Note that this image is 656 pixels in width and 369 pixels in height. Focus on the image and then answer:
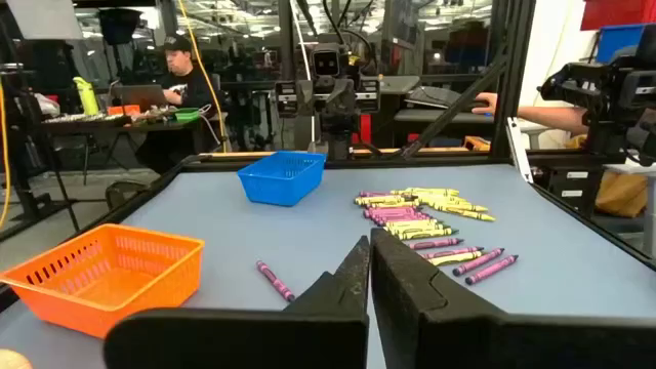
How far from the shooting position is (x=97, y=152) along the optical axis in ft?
11.15

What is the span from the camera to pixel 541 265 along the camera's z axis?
394 mm

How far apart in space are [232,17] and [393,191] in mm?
3221

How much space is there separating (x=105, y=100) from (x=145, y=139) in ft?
1.48

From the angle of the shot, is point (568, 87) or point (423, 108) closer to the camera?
point (568, 87)

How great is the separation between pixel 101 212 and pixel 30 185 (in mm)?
597

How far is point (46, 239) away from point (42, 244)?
6.5cm

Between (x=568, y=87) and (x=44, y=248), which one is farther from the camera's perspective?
(x=44, y=248)

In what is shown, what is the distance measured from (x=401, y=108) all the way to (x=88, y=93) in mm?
2095

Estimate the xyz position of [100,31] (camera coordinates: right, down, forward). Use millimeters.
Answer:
(-2203, -1501, 3145)

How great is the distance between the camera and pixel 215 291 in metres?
0.36

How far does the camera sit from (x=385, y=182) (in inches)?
26.17

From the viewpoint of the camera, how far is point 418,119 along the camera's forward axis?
1023 millimetres

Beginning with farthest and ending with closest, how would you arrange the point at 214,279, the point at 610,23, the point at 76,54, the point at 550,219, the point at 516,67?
1. the point at 76,54
2. the point at 610,23
3. the point at 516,67
4. the point at 550,219
5. the point at 214,279

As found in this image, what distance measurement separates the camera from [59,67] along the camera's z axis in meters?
2.82

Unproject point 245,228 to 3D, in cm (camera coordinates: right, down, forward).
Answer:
(-13.0, 6.1, 50.5)

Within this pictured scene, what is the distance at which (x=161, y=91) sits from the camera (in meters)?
2.15

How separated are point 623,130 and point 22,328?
41.30 inches

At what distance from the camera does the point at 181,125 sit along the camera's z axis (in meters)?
1.88

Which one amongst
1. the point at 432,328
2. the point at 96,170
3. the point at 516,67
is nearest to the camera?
the point at 432,328

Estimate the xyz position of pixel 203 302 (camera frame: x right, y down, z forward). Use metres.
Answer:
(-0.134, 0.121, 0.349)

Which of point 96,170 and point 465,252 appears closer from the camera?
point 465,252

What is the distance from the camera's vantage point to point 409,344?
0.07 meters
